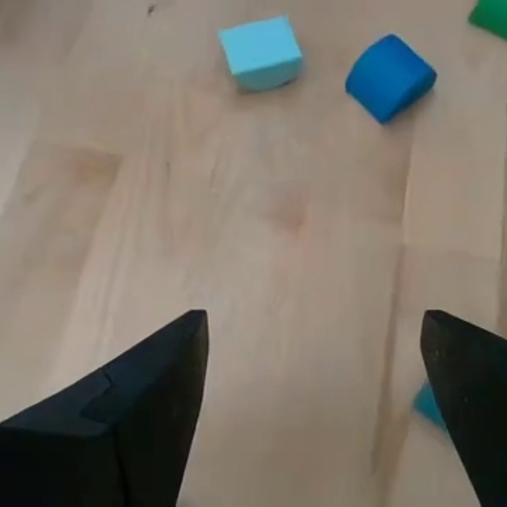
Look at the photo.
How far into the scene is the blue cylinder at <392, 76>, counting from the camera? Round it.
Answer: 22 cm.
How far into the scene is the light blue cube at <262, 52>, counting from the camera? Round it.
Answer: 22 cm.
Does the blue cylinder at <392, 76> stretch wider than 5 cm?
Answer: No.
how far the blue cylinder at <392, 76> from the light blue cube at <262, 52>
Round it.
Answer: 6 cm.
